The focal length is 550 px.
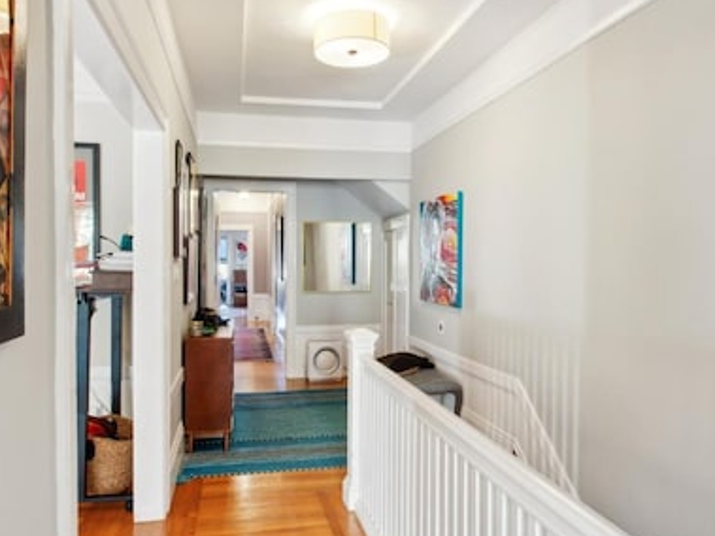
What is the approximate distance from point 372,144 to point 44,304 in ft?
12.7

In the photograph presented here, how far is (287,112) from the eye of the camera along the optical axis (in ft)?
14.5

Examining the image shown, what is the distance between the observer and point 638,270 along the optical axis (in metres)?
2.08

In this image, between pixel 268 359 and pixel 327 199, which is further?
pixel 268 359

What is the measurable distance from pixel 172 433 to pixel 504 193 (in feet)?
7.74

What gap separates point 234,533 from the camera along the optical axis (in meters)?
2.66

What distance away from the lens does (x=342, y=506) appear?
9.69 ft

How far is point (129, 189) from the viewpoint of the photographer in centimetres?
355

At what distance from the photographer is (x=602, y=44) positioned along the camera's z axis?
2.29m

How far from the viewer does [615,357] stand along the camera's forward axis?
2198mm

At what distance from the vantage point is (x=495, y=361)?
3257 millimetres

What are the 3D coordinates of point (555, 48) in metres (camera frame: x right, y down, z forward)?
(0.94, -1.04, 2.60)

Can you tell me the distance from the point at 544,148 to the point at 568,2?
0.65 metres

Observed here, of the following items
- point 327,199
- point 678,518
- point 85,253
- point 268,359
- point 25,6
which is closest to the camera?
point 25,6

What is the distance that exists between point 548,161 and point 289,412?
3.10 m

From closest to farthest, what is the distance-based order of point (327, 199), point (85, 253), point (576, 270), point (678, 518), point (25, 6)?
point (25, 6) < point (678, 518) < point (576, 270) < point (85, 253) < point (327, 199)

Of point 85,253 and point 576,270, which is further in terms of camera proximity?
point 85,253

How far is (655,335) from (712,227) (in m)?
0.44

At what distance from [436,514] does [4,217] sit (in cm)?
151

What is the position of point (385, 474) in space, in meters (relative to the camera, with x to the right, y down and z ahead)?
(0.12, 0.91, 2.39)

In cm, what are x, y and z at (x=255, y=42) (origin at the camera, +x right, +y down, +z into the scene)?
(-57, -127, 307)

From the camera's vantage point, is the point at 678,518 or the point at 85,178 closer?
the point at 678,518

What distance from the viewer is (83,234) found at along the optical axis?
11.4 feet
